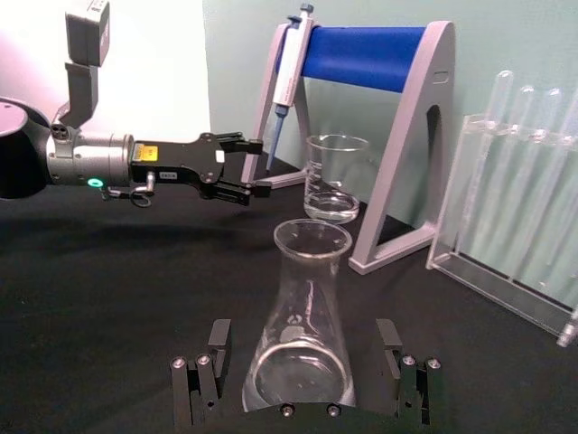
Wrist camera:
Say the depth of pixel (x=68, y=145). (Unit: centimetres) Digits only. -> 34
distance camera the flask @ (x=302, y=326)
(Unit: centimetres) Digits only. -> 21
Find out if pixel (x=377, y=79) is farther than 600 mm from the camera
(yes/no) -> no
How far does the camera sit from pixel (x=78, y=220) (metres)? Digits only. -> 0.52
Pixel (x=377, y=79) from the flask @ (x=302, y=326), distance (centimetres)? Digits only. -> 32
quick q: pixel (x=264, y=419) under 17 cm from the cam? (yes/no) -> yes
